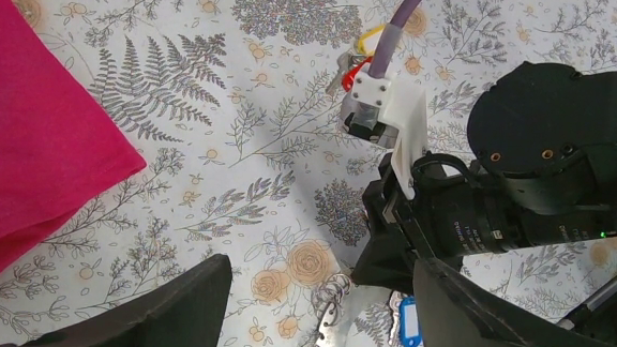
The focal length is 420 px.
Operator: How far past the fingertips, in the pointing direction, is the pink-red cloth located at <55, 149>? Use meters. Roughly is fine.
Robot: 0.15 meters
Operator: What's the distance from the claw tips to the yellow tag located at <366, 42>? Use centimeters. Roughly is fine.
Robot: 33 centimeters
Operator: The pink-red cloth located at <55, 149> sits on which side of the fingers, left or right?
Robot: Left
